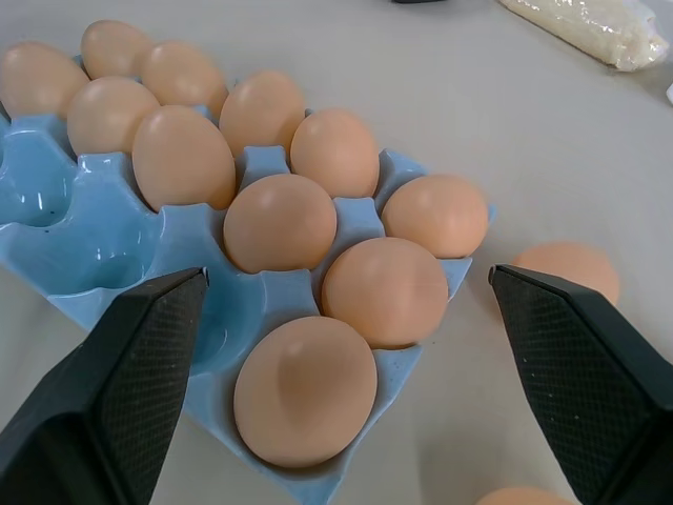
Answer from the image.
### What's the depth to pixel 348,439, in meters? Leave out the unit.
0.101

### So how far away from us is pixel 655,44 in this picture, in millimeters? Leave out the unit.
274

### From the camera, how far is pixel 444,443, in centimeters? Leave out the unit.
12.3

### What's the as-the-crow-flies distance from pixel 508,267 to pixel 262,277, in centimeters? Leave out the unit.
6.9

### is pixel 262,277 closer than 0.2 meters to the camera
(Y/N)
Y

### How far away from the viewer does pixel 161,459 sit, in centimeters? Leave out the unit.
7.3

